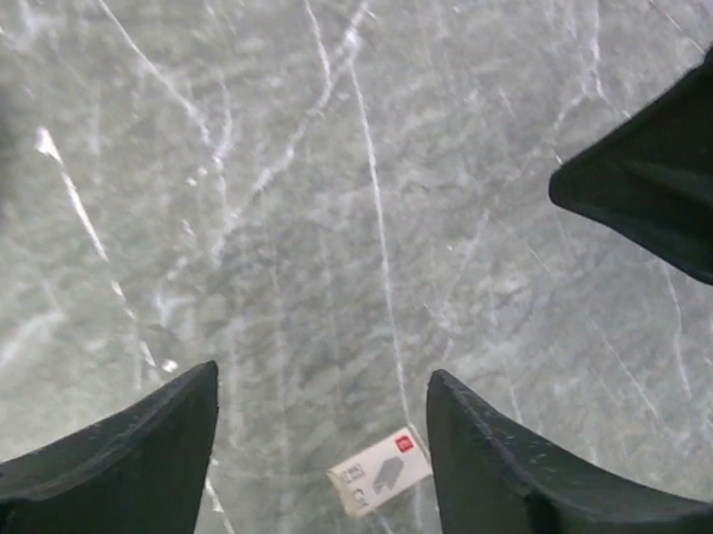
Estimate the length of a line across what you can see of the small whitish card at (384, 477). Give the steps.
True span ≈ 3.0 cm
Edge pixels: (367, 447), (394, 495)
Span in pixels = √((394 − 367)² + (495 − 447)²) = 55 px
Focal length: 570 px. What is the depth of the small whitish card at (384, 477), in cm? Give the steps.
Distance from the camera = focal length × true span ÷ span in pixels = 570 × 3.0 ÷ 55 = 31.1 cm
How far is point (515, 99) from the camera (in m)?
0.451
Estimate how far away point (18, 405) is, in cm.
30.4
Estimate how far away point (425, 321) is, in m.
0.374
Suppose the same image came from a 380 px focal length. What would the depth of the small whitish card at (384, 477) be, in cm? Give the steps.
Distance from the camera = focal length × true span ÷ span in pixels = 380 × 3.0 ÷ 55 = 20.7 cm
